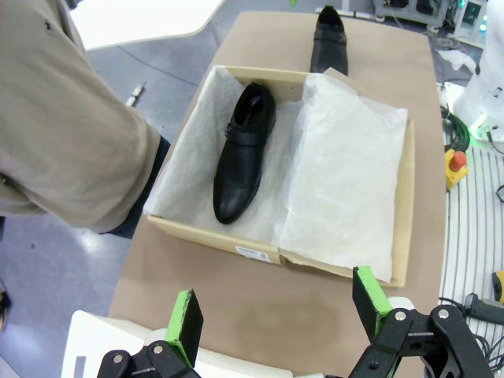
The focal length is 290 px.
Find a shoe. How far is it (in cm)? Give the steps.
Location: (237, 180)
Edge pixels: (226, 223), (260, 85)
Size in pixels = √((260 − 226)² + (223 − 85)²) = 142 px
Actual size ≈ 27.2 cm
Depth = focal length × actual size / size in pixels = 290 × 27.2 / 142 = 55.5 cm
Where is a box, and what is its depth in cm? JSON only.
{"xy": [284, 84], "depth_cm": 53.9}
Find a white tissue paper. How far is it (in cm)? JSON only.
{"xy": [320, 206], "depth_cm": 41.4}
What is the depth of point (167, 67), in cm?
204.8
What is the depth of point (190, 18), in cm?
84.0
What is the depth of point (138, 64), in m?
2.142
